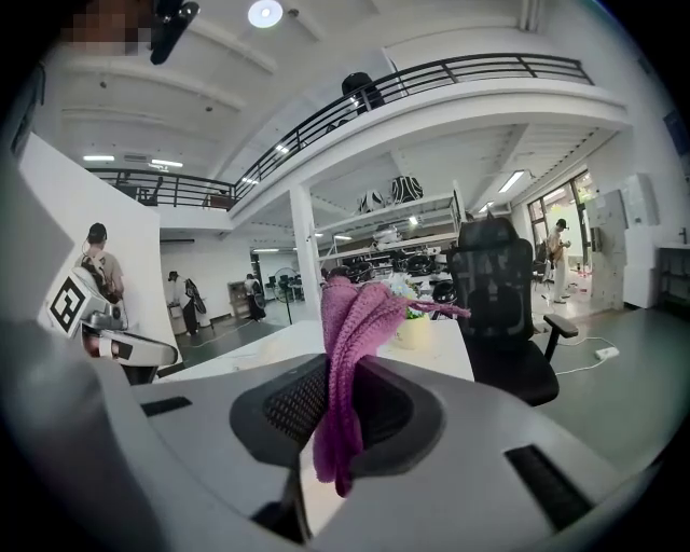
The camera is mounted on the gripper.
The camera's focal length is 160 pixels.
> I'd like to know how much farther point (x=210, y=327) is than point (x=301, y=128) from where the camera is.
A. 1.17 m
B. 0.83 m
A.
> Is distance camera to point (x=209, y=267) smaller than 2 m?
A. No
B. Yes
A.
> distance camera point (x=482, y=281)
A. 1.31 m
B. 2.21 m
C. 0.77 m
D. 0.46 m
C.
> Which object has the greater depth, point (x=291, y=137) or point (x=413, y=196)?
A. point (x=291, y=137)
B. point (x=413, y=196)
A.
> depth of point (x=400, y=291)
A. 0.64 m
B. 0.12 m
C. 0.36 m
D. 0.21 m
C.
